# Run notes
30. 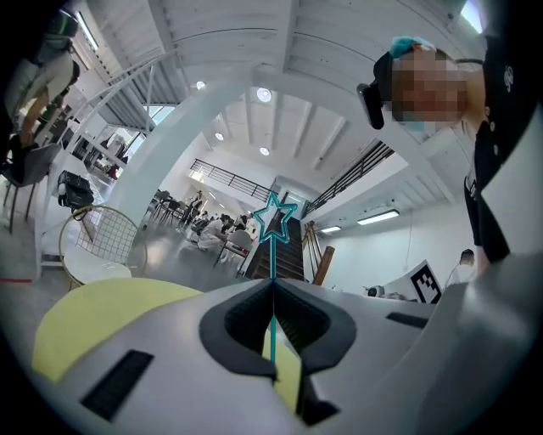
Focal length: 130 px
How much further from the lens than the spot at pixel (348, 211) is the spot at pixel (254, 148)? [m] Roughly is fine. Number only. 3.8
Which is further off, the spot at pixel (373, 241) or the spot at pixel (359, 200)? spot at pixel (373, 241)
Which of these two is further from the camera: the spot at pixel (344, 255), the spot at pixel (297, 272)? spot at pixel (344, 255)
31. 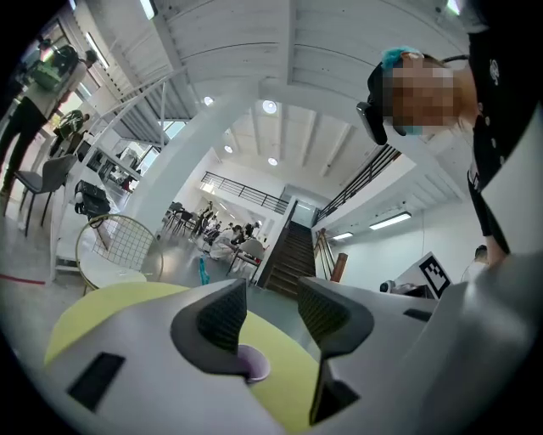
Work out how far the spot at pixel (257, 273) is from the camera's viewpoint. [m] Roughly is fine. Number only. 2.3
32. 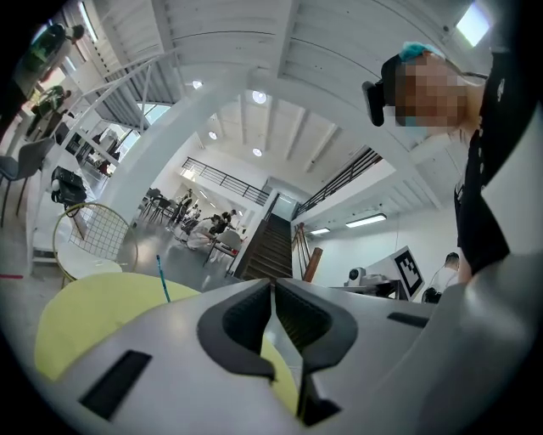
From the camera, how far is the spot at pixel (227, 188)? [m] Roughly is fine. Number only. 6.0
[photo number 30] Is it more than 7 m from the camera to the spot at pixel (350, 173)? No
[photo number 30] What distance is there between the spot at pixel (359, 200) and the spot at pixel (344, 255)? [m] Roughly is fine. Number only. 2.1
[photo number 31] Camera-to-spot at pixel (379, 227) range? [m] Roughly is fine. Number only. 2.5
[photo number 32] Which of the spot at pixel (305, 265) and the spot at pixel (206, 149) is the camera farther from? spot at pixel (206, 149)
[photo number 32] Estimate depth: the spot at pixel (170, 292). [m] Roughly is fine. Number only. 0.3
